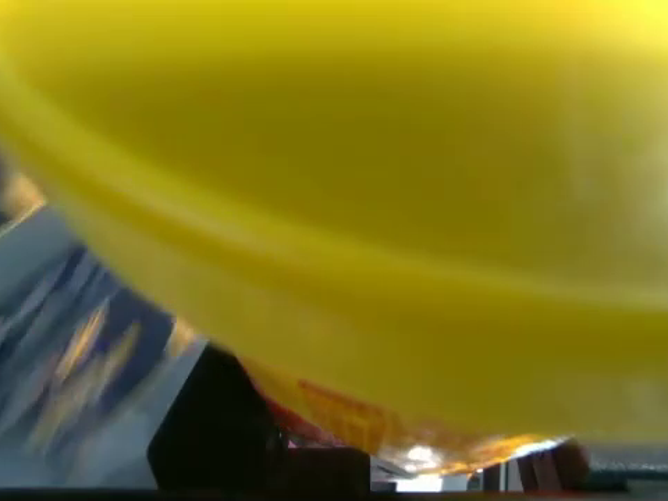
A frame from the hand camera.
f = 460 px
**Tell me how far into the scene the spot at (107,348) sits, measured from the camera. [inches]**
Around 10.1 inches

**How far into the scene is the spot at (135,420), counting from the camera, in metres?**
Around 0.282 metres

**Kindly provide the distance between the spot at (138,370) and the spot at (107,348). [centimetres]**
Around 3.6 centimetres

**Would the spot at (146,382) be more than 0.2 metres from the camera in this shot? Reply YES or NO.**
YES

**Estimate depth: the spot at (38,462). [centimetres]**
Around 26.1 centimetres

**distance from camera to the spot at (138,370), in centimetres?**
Around 28.6 centimetres

